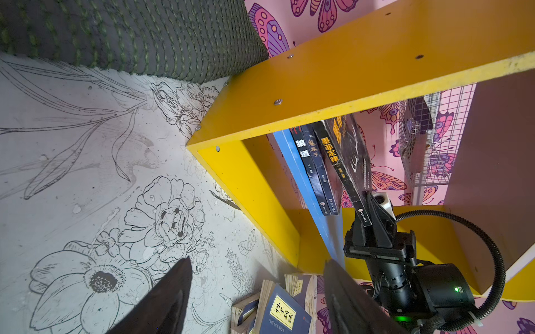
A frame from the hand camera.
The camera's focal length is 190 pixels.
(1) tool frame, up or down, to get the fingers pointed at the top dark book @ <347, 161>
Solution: down
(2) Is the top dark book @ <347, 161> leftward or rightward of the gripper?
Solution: right
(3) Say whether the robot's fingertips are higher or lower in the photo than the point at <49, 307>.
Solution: higher
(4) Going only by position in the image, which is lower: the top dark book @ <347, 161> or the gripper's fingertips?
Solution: the gripper's fingertips
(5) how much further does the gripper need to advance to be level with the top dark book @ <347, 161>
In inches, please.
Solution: 6.6 inches
